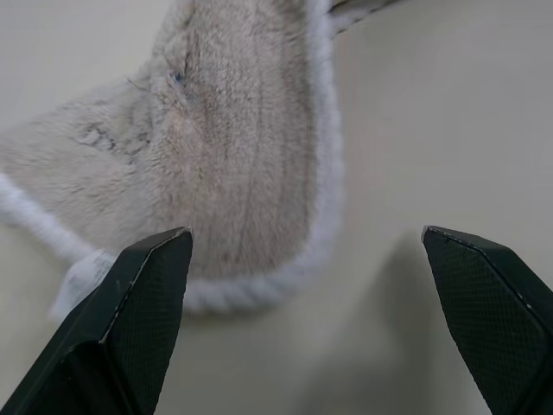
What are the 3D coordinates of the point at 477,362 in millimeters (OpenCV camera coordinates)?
(44, 34, 74)

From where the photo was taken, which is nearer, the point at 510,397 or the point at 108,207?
the point at 510,397

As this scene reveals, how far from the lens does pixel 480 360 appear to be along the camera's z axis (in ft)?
0.241

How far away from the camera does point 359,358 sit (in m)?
0.094

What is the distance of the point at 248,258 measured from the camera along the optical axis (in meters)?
0.105

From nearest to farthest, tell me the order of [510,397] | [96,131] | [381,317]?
[510,397] < [381,317] < [96,131]

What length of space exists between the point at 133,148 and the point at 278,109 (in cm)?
5.6

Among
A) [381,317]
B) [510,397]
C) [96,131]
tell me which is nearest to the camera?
[510,397]

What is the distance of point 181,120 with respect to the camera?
119 millimetres

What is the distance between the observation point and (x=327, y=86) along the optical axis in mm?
121

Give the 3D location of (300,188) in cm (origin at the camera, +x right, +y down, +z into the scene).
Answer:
(0.8, -0.7, 11.1)

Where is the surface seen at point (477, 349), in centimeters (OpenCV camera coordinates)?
(4.4, 3.1, 7.4)

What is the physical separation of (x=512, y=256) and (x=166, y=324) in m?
0.077

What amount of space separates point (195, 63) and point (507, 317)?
118 mm

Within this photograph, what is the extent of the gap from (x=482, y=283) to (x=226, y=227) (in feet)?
0.233

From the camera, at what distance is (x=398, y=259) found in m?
0.104

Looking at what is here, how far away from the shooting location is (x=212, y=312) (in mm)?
102

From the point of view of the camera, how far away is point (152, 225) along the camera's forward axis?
0.111 m

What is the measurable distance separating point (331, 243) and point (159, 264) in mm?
53

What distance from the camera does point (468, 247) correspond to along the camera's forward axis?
7.8 centimetres

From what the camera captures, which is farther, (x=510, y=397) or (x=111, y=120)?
(x=111, y=120)

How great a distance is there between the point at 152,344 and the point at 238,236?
0.045 metres
